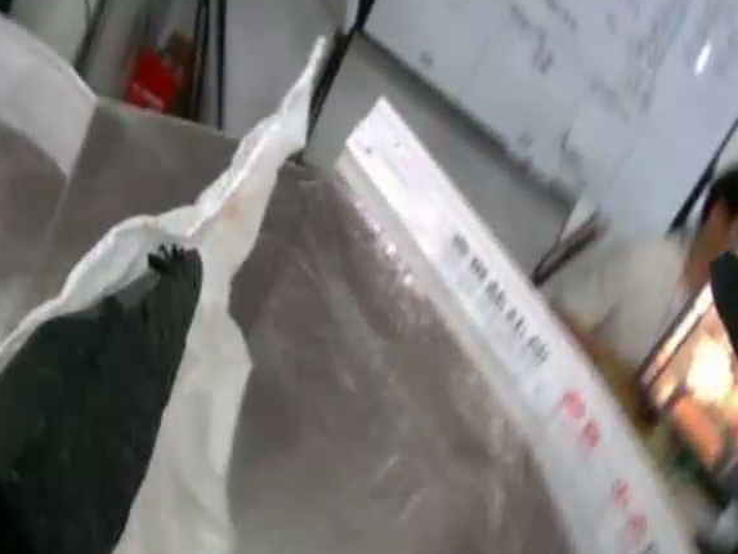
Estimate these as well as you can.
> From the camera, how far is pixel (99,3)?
The picture puts pixel (99,3) at a depth of 1.80 m.
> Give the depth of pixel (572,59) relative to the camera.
The picture puts pixel (572,59) at a depth of 2.51 m.
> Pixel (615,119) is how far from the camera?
As far as I can tell, pixel (615,119) is 2.59 m from the camera.
